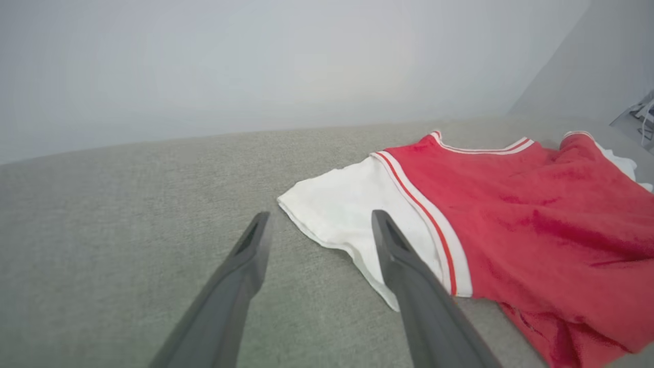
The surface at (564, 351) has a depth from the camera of 17 cm.
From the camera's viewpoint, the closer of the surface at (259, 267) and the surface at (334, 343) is the surface at (259, 267).
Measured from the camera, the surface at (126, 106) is 34 cm away.
